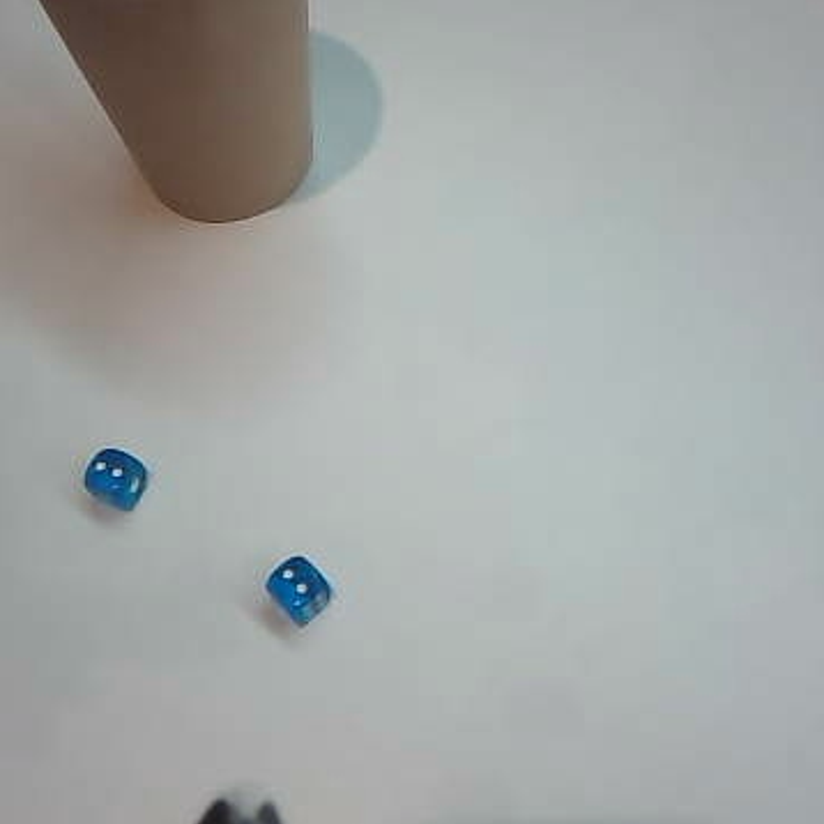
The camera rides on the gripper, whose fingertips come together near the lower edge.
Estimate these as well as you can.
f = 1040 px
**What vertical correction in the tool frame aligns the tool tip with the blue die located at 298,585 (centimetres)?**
down: 8.2 centimetres

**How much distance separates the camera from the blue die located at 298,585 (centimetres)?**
approx. 24.1 centimetres

